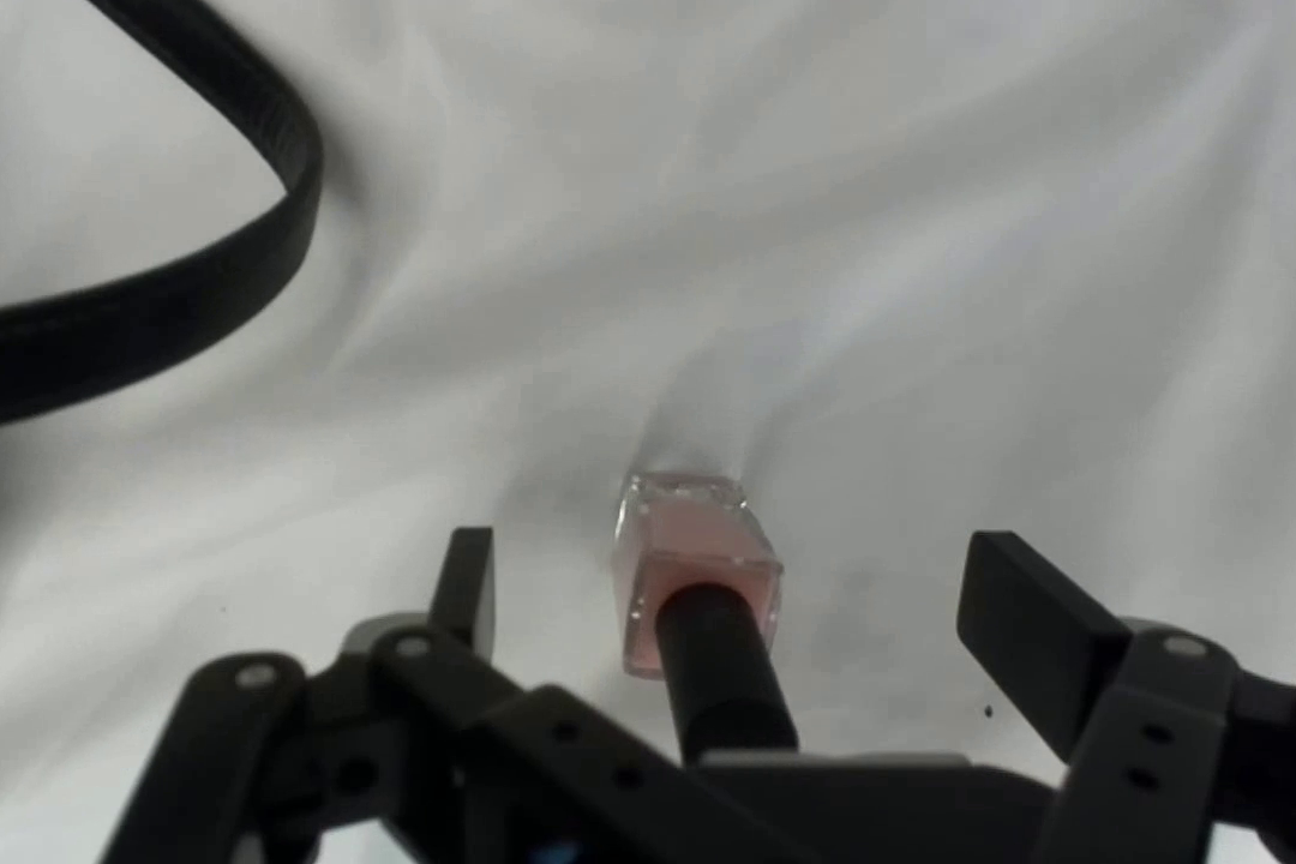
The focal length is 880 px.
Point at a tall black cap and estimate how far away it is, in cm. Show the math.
Pixel: (723, 673)
Edges: (667, 688), (771, 662)
Size in pixels = sqrt((771 - 667)^2 + (688 - 662)^2) = 107 px
Physical size: about 1.8 cm
Distance from the camera = focal length * physical size / size in pixels = 880 * 1.8 / 107 = 14.8 cm
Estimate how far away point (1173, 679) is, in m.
0.109
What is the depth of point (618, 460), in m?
0.198
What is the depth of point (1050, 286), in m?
0.185
